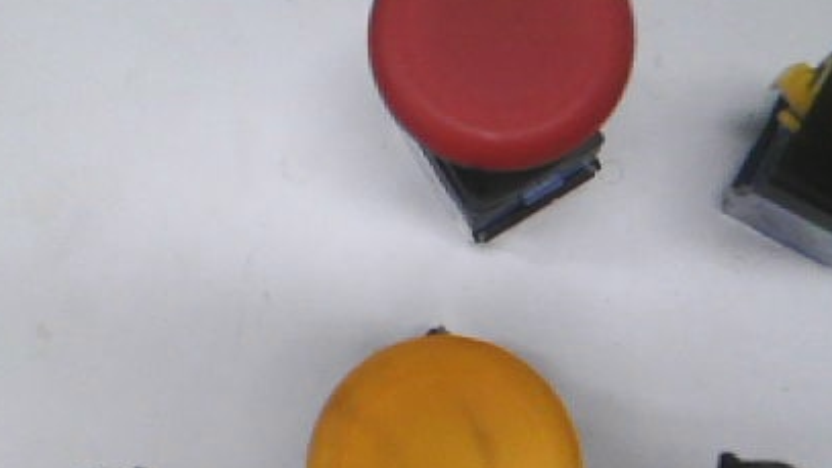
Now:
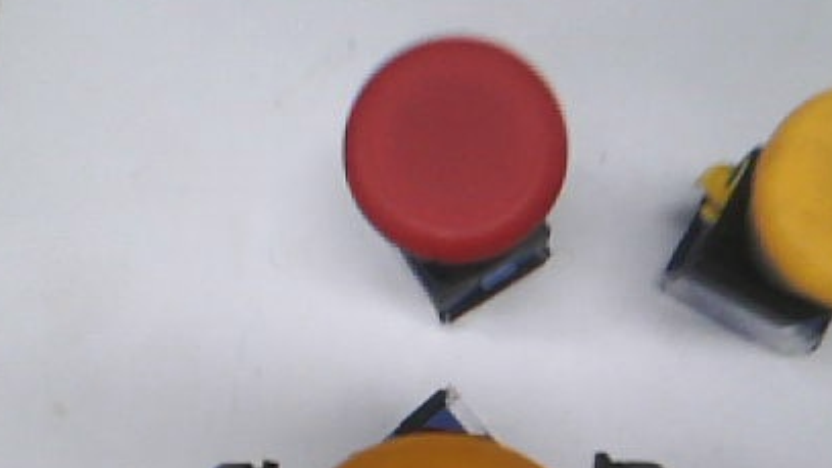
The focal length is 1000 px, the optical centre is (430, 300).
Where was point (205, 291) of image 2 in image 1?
[211, 206]
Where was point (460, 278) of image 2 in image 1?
[499, 193]
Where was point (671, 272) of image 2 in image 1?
[738, 188]
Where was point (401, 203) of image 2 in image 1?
[435, 100]
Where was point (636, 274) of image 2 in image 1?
[695, 191]
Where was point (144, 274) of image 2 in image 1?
[143, 187]
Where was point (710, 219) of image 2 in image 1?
[790, 126]
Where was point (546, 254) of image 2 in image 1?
[595, 167]
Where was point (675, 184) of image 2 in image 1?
[742, 90]
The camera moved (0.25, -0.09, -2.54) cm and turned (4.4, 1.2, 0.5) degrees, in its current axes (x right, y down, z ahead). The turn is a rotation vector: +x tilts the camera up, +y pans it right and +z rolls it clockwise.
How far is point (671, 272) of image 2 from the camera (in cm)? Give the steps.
Match in image 1: (738, 188)
Lens distortion: small
Corrected for the turn = (738, 188) rotated by (-4.4, -1.2, -0.5) degrees = (713, 263)
Parallax in x = 713 - 671 = 42 px
Pixels from centre = 713 - 430 = 283 px
Depth = (focal length × move right - pixels from centre × move ahead) / parallax = (1000 × 0.25 - 283 × (-2.54)) / 42 = (250 - (-718.82)) / 42 = 968.82 / 42 = 23.1 cm
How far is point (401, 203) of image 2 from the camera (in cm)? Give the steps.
Match in image 1: (435, 100)
Lens distortion: small
Corrected for the turn = (435, 100) rotated by (-4.4, -1.2, -0.5) degrees = (413, 179)
Parallax in y = 179 - 203 = -24 px
Pixels from centre = 179 - 300 = -121 px
Depth = (focal length × move down - pixels from centre × move ahead) / parallax = (1000 × (-0.09) - (-121) × (-2.54)) / (-24) = (-90 - 307.34) / (-24) = -397.34 / (-24) = 16.6 cm
